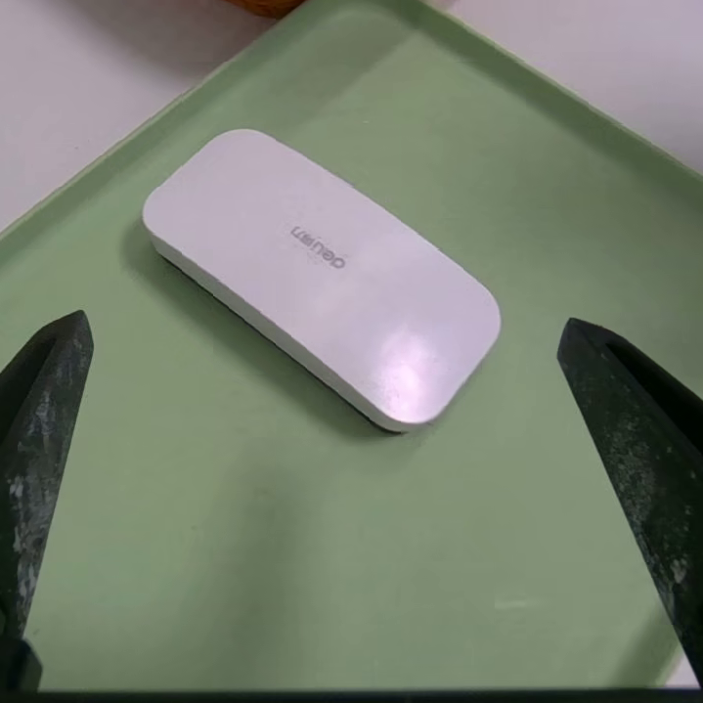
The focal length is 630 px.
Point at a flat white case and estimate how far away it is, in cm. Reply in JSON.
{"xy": [320, 277], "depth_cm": 21.1}
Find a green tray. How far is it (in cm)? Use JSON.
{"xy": [628, 176], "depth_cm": 27.0}
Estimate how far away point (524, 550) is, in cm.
21.0
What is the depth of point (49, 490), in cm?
9.8
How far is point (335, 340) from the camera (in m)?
0.205
